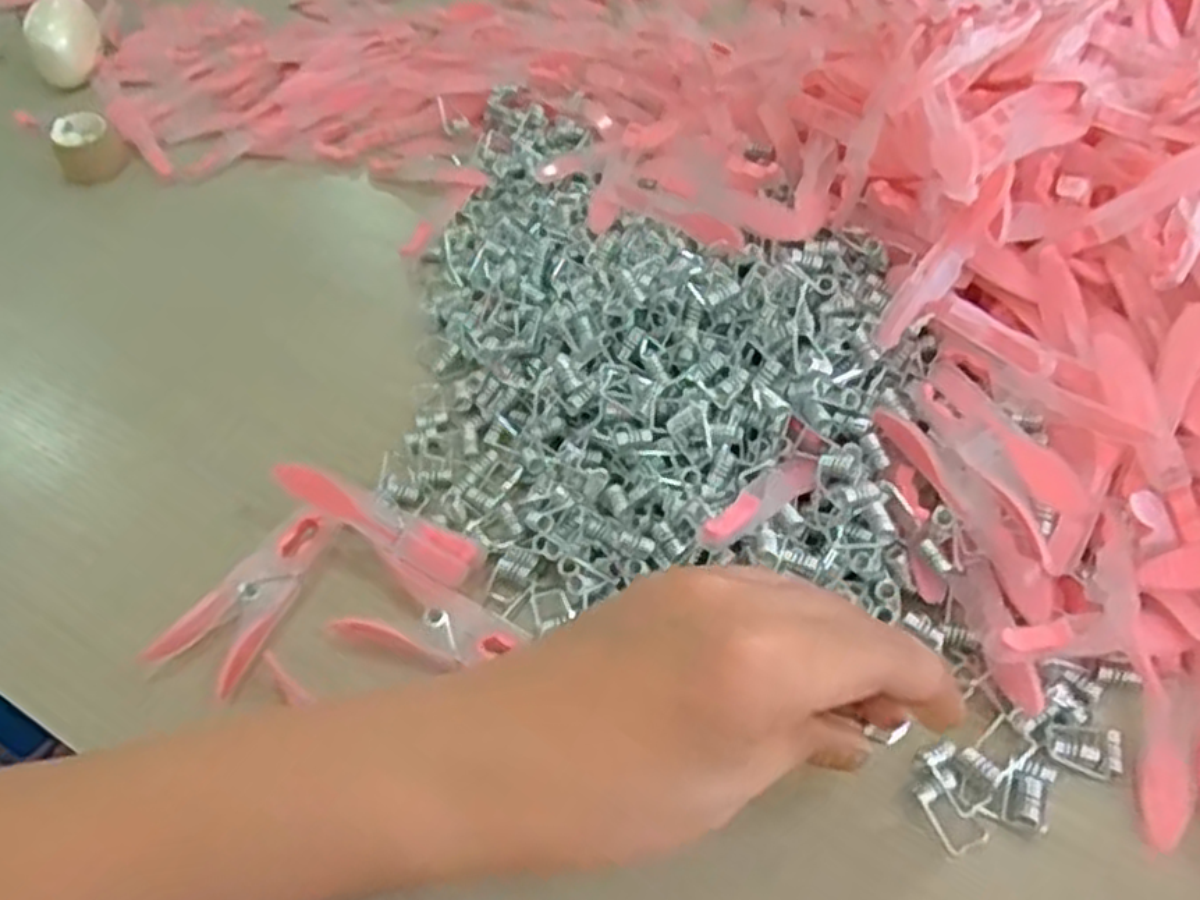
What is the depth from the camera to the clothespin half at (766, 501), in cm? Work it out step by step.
Opposite edges: (700, 541), (818, 461)
Real size across the view ≈ 5.0 cm
Size in pixels = √((818 - 700)² + (541 - 461)²) = 143 px
Focal length ≈ 950 px
Depth = focal length × real size / size in pixels = 950 × 5.0 / 143 = 33.2 cm
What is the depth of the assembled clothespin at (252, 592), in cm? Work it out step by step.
Opposite edges: (161, 662), (313, 509)
Real size across the view ≈ 7.8 cm
Size in pixels = √((313 - 161)² + (662 - 509)²) = 216 px
Depth = focal length × real size / size in pixels = 950 × 7.8 / 216 = 34.3 cm
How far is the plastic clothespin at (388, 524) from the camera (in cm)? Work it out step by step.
Opposite edges: (273, 473), (477, 568)
Real size across the view ≈ 8.2 cm
Size in pixels = √((477 - 273)² + (568 - 473)²) = 225 px
Depth = focal length × real size / size in pixels = 950 × 8.2 / 225 = 34.6 cm
